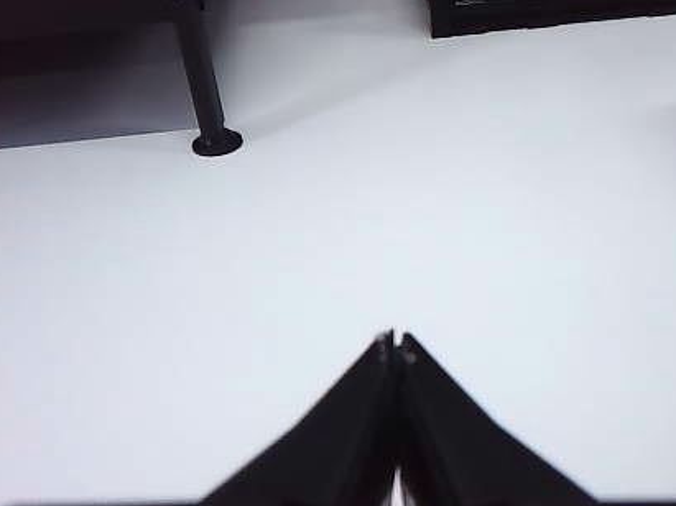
Input: What depth does the camera see the spot at pixel (189, 301) at? No need to be exact. Reply in plain English.
Output: The spot at pixel (189, 301) sits about 0.32m away.
Input: Quick one: depth of the spot at pixel (634, 308)? No need to be exact. Reply in plain English.
Output: About 0.29m.
Input: Is the spot at pixel (153, 82) or the spot at pixel (513, 357) the nearer one? Reply in plain English.
Output: The nearer one is the spot at pixel (513, 357).
